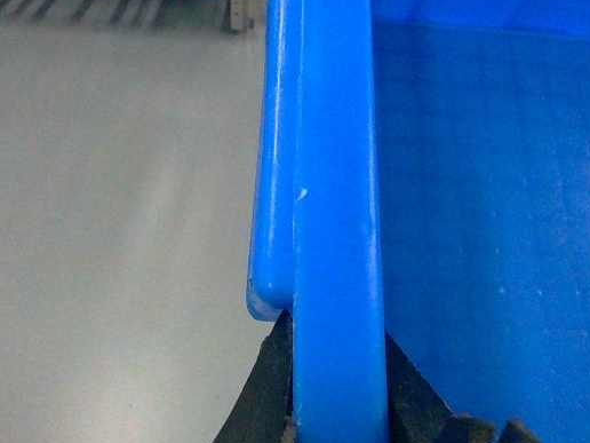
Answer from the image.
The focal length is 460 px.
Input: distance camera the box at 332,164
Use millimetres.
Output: 81
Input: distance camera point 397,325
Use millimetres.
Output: 243
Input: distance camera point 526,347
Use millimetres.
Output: 237
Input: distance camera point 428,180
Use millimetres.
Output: 265
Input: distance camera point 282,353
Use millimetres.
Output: 79
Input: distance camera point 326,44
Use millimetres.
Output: 88
